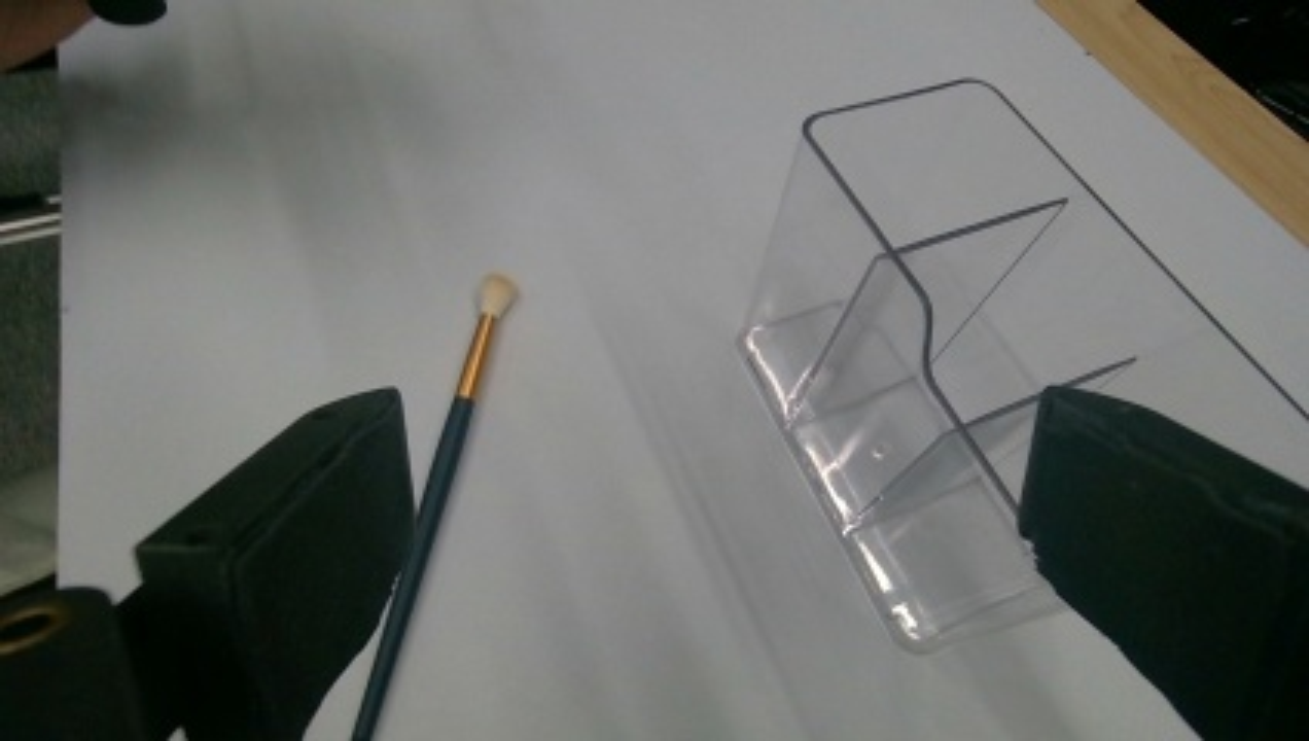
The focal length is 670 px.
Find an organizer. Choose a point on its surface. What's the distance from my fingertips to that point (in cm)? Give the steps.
Where the fingertips would meet: at (706, 409), depth ≈ 11.2 cm
Organizer: at (961, 288), depth ≈ 19.5 cm
Ahead = object depth - fingertip depth = 19.5 - 11.2 = 8.3 cm
Right of the fingertips ≈ 8.1 cm
Down from the fingertips ≈ -3.0 cm
Total distance = √(ahead² + right² + down²) = √(8.3² + 8.1² + (-3.0)²) = 12.0 cm
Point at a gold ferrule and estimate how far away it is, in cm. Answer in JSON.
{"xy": [480, 347], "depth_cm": 24.2}
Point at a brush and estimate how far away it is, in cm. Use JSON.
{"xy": [498, 294], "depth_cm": 25.5}
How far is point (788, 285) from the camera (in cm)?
20.5
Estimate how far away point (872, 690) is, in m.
0.201
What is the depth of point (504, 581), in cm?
20.9
